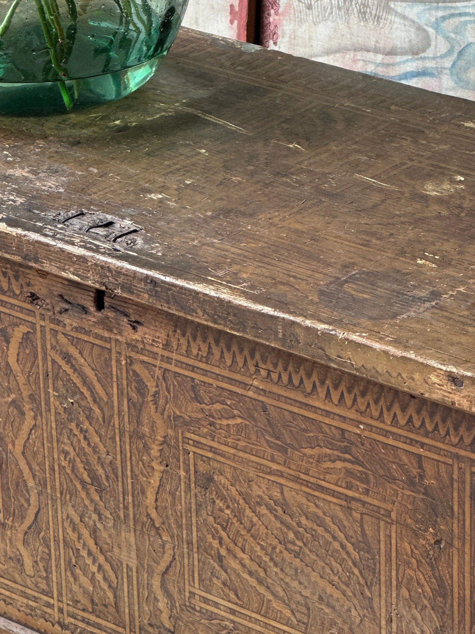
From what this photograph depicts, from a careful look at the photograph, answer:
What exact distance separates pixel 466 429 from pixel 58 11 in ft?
2.11

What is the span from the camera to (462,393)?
1399 millimetres

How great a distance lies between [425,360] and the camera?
142 cm

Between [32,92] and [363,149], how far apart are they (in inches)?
13.8

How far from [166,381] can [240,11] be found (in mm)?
1445

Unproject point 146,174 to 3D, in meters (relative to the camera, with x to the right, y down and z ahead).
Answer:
(-0.09, -0.14, 1.76)

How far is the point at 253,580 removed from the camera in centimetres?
164

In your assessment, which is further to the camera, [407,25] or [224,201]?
[407,25]

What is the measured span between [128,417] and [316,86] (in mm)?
497

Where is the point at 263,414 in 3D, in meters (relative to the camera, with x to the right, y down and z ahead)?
(0.02, 0.08, 1.57)

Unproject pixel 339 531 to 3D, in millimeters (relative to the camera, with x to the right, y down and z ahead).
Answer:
(88, 184, 1562)

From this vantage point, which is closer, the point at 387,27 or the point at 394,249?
the point at 394,249

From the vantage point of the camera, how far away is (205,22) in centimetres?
301

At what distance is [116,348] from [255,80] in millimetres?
464

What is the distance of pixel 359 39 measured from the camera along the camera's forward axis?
2.85 metres

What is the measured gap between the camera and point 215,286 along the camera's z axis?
1536mm

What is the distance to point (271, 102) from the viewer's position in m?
1.93

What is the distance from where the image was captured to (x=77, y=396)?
5.56 ft

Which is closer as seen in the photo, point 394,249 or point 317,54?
point 394,249

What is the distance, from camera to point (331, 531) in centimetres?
157

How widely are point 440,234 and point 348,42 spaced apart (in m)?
1.28
